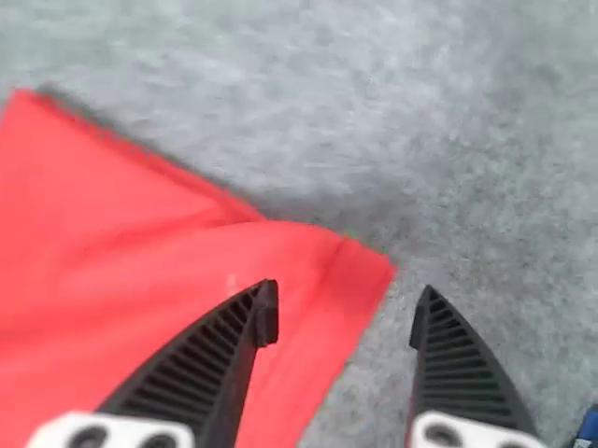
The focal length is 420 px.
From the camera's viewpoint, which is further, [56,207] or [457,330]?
[56,207]

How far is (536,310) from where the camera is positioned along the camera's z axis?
0.207 m

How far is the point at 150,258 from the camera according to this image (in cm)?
17.5

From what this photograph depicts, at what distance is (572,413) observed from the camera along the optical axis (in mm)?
213

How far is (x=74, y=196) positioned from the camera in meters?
0.173

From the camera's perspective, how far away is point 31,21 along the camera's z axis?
17.8cm

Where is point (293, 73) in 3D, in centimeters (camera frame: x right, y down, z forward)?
(-0.6, -6.8, 18.8)

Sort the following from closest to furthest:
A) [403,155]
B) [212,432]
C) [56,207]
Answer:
[212,432] → [56,207] → [403,155]

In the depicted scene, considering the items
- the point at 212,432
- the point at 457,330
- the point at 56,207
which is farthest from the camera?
the point at 56,207

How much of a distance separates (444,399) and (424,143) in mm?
134

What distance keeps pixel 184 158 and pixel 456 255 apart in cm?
13.4

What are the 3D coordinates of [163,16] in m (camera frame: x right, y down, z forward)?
(-0.062, -0.090, 0.182)

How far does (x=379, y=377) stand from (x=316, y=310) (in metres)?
0.048

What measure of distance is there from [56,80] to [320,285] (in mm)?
145

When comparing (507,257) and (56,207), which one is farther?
(507,257)

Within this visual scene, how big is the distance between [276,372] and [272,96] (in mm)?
128

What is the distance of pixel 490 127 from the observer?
19.7 centimetres

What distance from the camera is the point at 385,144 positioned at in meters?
0.194

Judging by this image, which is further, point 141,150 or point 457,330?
point 141,150

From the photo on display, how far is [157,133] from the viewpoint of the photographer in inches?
7.36

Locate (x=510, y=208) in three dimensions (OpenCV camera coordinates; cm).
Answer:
(9.6, -0.8, 20.1)

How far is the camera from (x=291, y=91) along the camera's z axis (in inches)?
7.44
